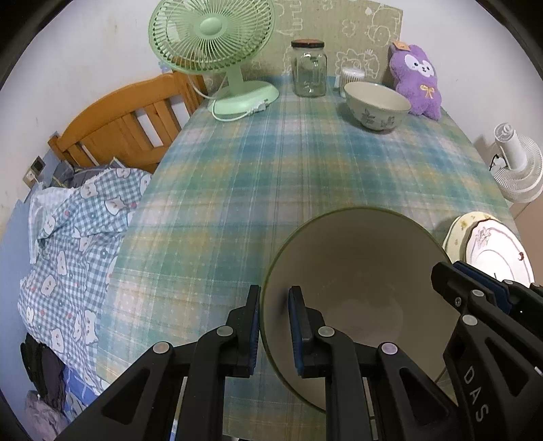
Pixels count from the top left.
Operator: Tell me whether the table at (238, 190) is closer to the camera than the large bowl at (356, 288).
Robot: no
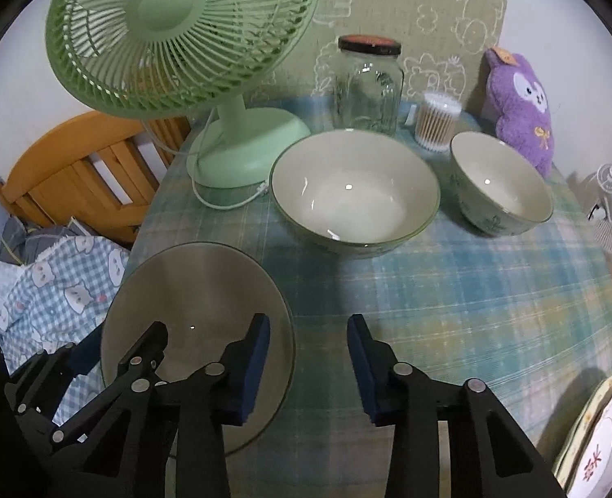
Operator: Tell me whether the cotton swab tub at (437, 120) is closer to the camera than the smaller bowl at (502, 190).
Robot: no
